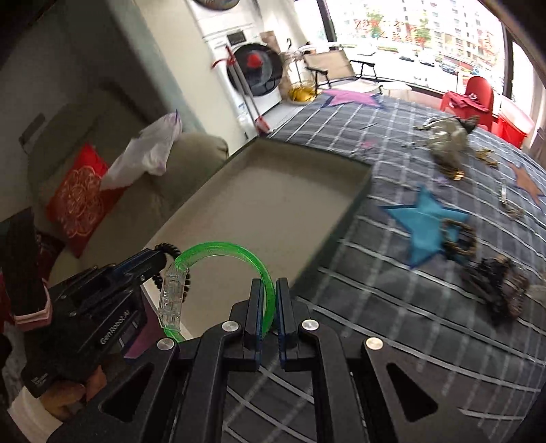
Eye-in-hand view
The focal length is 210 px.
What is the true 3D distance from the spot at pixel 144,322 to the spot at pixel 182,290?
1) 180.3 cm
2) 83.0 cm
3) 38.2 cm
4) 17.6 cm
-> 4
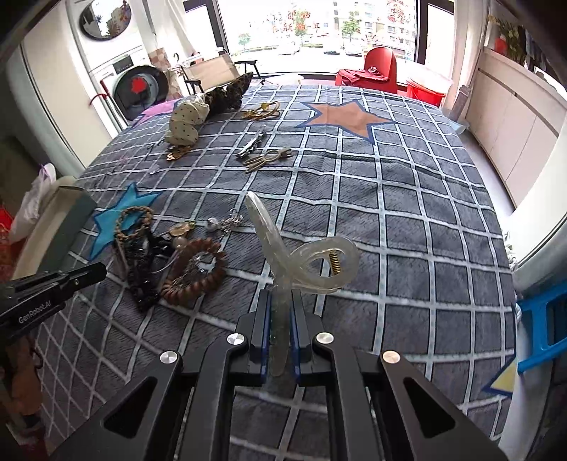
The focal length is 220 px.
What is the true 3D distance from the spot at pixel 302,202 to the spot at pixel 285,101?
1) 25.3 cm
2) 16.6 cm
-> 1
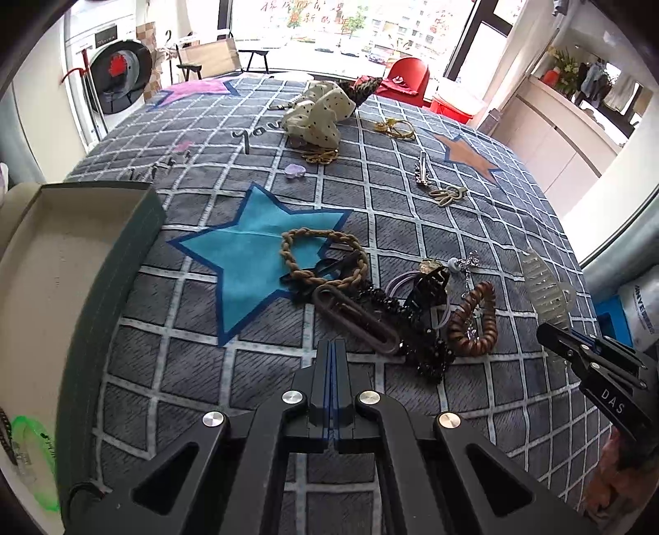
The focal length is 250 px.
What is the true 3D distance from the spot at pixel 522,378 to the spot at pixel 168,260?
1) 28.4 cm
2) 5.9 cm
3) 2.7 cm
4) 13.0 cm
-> 1
